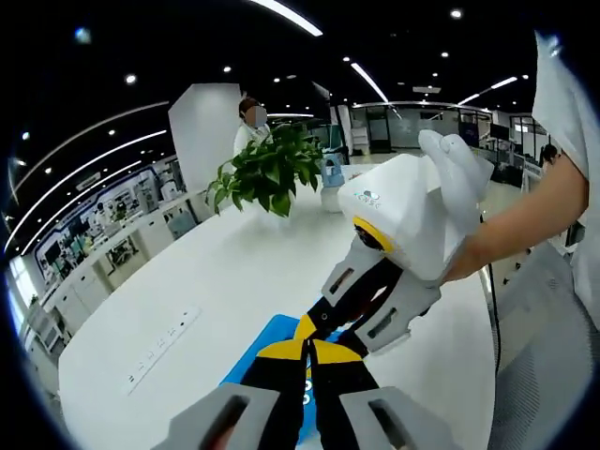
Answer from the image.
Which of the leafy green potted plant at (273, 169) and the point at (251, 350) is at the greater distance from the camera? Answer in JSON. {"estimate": "leafy green potted plant at (273, 169)"}
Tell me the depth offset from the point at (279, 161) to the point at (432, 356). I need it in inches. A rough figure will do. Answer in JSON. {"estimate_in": -12}
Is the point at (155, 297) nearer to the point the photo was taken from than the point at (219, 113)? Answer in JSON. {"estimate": true}
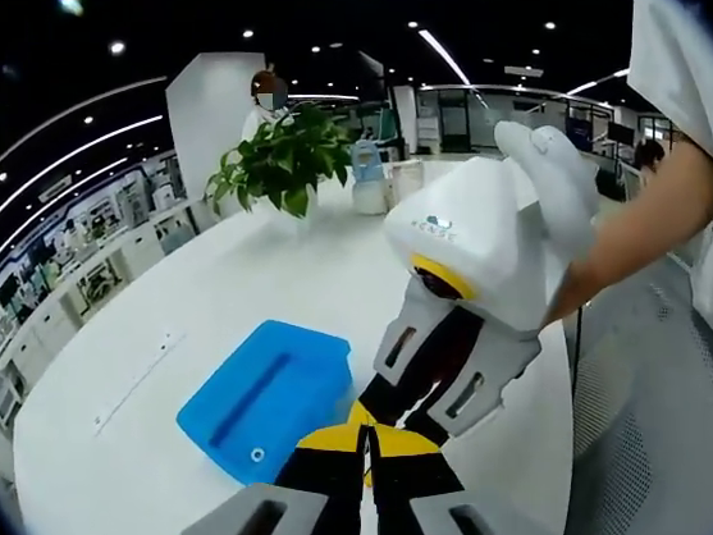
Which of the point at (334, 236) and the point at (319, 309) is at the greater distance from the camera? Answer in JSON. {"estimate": "point at (334, 236)"}
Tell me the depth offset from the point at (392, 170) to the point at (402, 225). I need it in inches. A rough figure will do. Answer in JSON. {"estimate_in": -22}
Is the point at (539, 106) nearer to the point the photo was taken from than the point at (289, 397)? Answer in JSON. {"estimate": false}
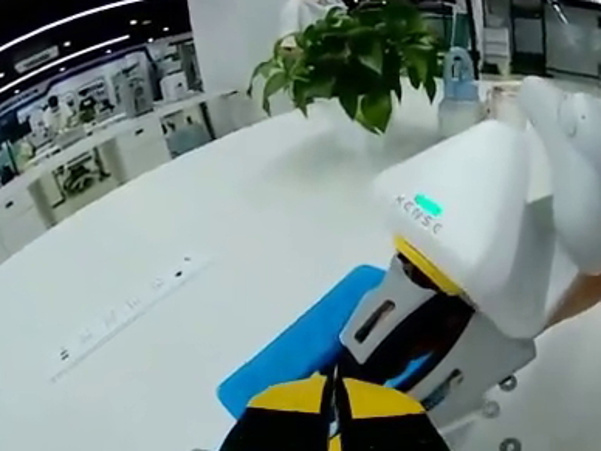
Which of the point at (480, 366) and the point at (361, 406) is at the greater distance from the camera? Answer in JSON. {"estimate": "point at (480, 366)"}
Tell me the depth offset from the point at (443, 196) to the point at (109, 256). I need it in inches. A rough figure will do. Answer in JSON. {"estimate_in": 16}
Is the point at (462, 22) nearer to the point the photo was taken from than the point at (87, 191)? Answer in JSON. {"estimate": true}
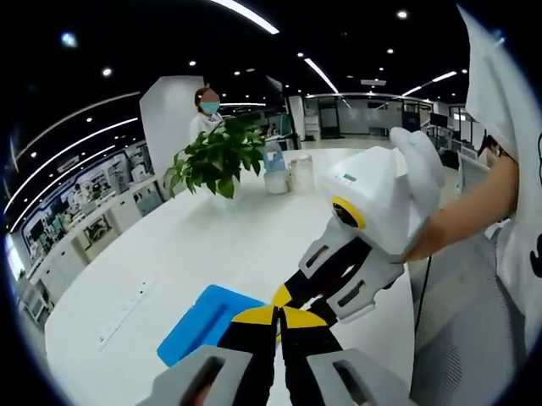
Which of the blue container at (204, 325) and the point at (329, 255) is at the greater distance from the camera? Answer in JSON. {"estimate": "blue container at (204, 325)"}
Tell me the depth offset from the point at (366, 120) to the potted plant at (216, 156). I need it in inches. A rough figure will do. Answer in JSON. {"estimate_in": -164}
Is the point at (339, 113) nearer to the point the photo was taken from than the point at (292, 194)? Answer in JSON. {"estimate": false}
